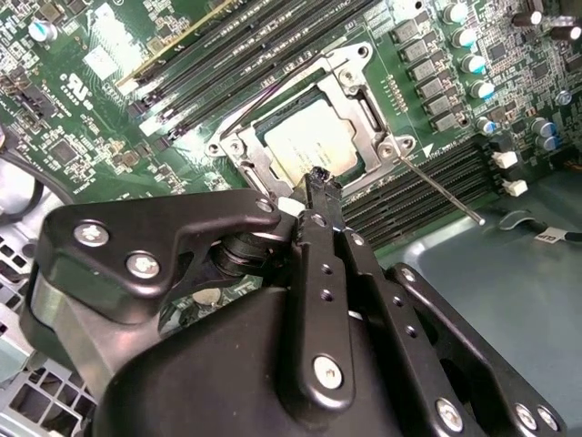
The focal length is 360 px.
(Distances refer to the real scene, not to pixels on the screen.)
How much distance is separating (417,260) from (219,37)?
171 mm

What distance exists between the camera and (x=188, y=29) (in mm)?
173

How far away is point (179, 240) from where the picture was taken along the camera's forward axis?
86 millimetres

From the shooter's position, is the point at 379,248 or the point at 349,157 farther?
the point at 379,248

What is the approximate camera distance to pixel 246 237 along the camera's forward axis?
0.370 feet

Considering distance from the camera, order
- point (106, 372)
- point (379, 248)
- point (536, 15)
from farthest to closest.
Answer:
1. point (379, 248)
2. point (536, 15)
3. point (106, 372)

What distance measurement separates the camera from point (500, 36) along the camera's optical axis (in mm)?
177

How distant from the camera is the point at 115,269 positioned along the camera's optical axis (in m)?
0.069

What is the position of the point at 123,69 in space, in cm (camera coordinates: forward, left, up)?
(18.3, 8.6, 7.5)

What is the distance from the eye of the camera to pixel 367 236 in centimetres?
22.9

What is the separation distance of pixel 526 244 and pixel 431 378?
0.155 metres

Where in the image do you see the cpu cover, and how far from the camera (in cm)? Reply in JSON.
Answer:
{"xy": [365, 102], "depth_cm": 18.9}

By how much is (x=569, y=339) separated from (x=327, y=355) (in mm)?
134

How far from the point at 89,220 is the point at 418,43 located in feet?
0.541

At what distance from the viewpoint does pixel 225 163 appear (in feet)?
0.682

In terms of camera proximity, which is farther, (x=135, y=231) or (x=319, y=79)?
(x=319, y=79)

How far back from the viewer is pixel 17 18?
0.563ft

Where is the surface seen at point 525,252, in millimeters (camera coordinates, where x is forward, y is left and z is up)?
(189, -125, -19)
